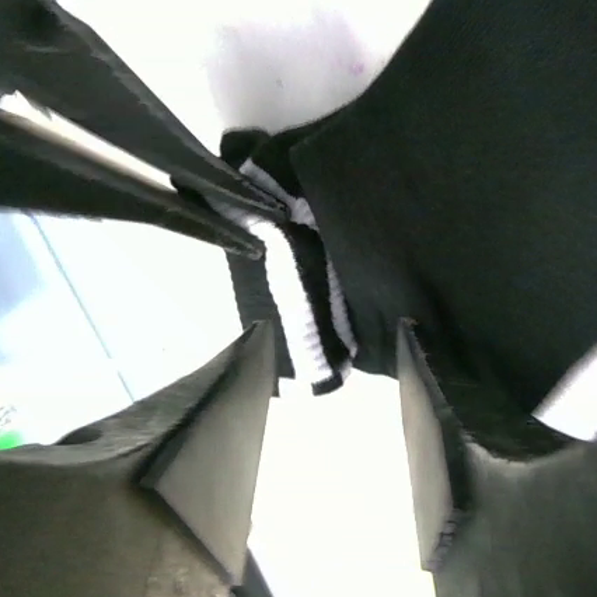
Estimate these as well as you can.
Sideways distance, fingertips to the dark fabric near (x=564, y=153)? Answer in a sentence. The arm's lateral step to align the jaws with the dark fabric near (x=564, y=153) is 1.8 in to the right.
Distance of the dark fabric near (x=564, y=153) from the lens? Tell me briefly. The dark fabric near (x=564, y=153) sits 4.2 in from the camera.
